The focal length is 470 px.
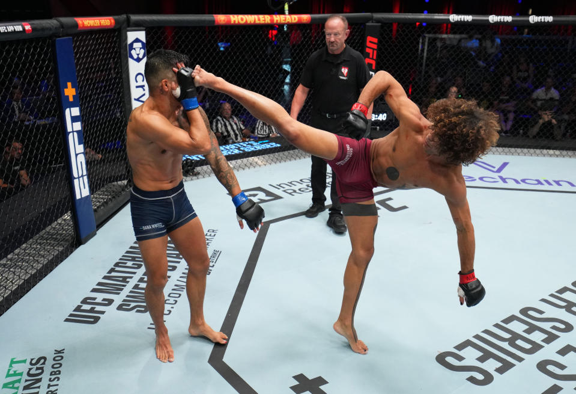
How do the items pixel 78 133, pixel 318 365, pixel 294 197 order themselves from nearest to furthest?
pixel 318 365, pixel 78 133, pixel 294 197

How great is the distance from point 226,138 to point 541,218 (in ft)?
11.7

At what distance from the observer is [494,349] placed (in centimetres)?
247

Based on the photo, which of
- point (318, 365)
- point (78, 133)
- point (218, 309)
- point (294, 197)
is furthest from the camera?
point (294, 197)

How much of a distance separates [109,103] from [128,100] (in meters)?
0.66

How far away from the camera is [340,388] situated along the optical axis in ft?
7.21

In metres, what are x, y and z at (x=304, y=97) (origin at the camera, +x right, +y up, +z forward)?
(0.13, 0.83, 3.95)

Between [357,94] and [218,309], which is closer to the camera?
[218,309]

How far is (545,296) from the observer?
2.94 metres

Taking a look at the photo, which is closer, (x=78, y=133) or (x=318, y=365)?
(x=318, y=365)

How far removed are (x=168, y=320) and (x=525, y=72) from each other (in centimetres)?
636

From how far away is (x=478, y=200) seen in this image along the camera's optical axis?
4.39m

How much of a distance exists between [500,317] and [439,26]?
29.6 ft

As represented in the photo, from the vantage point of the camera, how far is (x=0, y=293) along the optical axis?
288 centimetres

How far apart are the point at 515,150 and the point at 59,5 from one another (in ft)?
24.0

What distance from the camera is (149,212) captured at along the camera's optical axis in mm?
2162

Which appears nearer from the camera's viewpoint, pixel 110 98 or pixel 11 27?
pixel 11 27

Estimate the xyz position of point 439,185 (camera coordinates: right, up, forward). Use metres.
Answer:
(0.65, 0.05, 2.05)

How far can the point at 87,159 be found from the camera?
482cm

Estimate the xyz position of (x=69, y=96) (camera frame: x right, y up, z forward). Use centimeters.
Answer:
(-151, 70, 329)

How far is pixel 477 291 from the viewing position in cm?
219

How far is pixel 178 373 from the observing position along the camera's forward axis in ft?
7.47

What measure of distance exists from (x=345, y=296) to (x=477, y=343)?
0.76 metres
